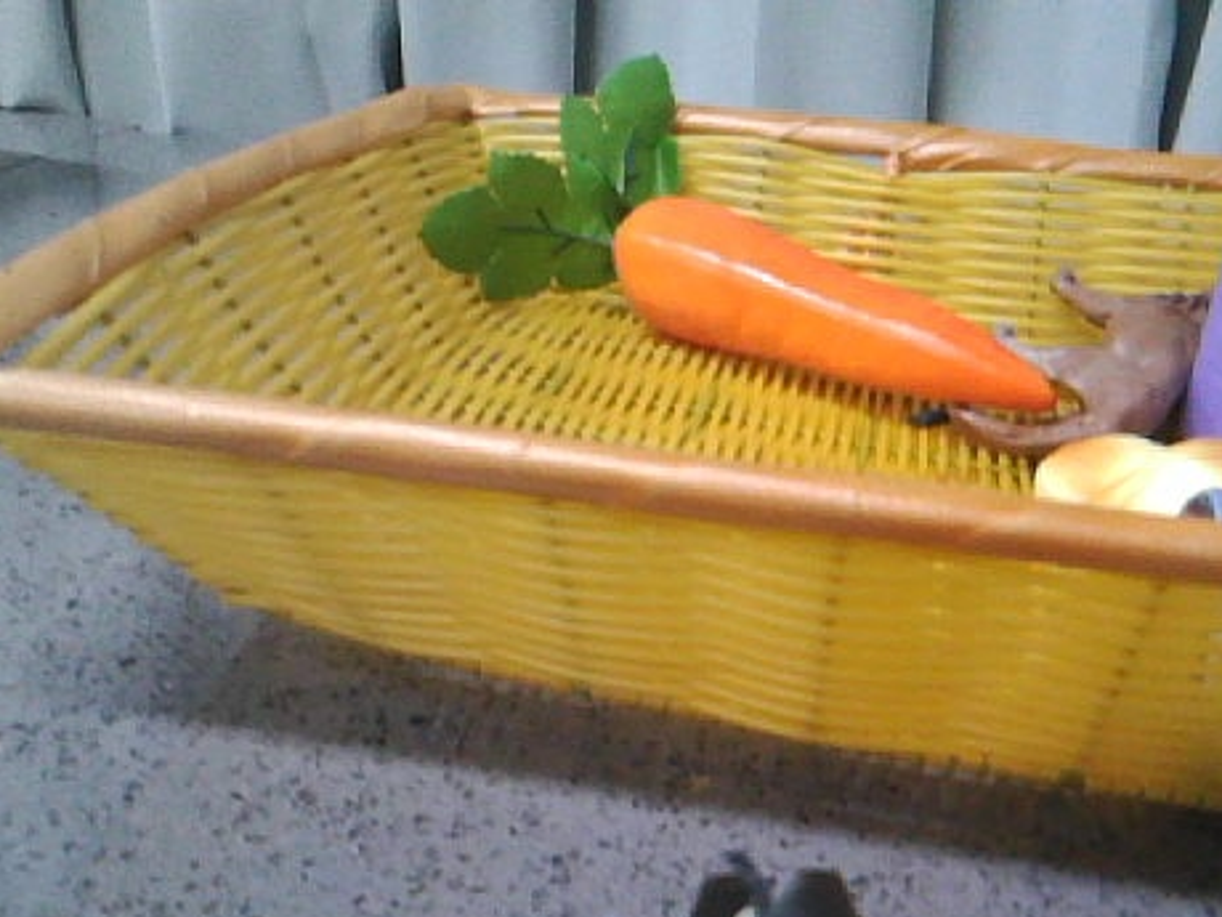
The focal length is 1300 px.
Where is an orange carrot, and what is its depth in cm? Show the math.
Position in the image: (713, 277)
Edges: (614, 247), (1033, 367)
Apparent size = √((1033 − 614)² + (367 − 247)²) = 436 px
True size ≈ 13.2 cm
Distance = focal length × true size ÷ apparent size = 1300 × 13.2 ÷ 436 = 39.4 cm
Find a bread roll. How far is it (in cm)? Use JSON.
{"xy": [1125, 471], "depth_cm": 29.2}
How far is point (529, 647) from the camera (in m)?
0.230
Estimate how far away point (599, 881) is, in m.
0.213
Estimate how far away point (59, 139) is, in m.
0.590
